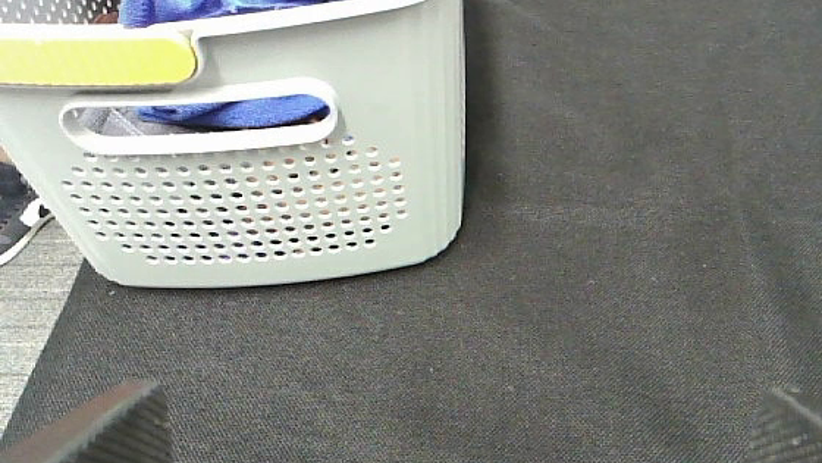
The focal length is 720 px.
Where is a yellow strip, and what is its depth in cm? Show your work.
Pixel: (97, 59)
Edges: (99, 37), (99, 87)
Span in the image = 87 - 37 = 50 px
Real span ≈ 2.1 cm
Depth = focal length * real span / span in the image = 720 * 2.1 / 50 = 30.2 cm
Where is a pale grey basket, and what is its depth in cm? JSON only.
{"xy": [264, 206], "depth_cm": 38.7}
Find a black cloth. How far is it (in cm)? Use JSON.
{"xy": [661, 222], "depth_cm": 47.1}
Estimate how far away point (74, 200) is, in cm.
37.7
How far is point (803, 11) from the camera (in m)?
0.620
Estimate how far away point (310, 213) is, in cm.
39.2
